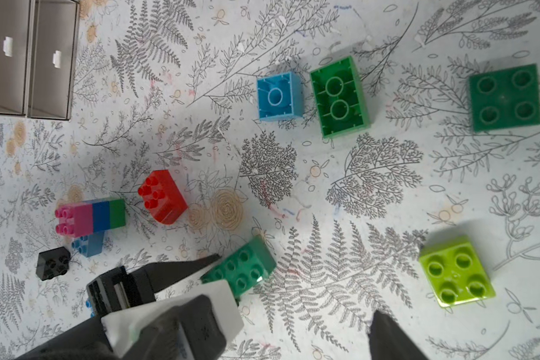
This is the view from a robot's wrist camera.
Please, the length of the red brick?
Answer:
About 5.2 cm.
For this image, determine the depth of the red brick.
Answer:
About 30.1 cm.
